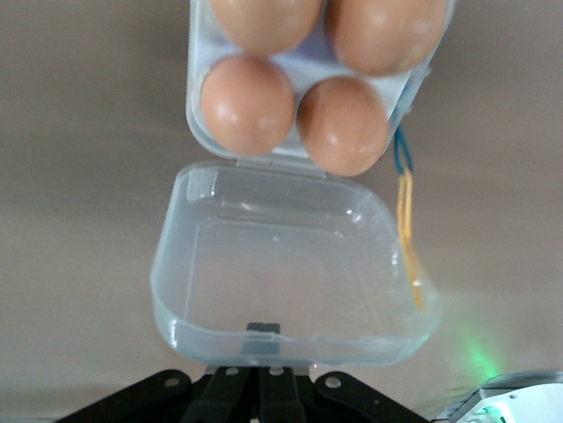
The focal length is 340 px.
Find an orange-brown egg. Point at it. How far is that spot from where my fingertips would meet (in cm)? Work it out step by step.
Where the fingertips would meet: at (262, 344), depth: about 16.4 cm
Orange-brown egg: at (340, 114), depth: about 14.7 cm
Forward = object depth - fingertip depth = 14.7 - 16.4 = -1.7 cm
Right of the fingertips: about 3.5 cm
Down from the fingertips: about -10.6 cm
Distance = sqrt(forward^2 + right^2 + down^2) = sqrt((-1.7)^2 + 3.5^2 + (-10.6)^2) = 11.3 cm
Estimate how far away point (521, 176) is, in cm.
25.1
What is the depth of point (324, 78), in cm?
15.1
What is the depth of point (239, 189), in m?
0.198
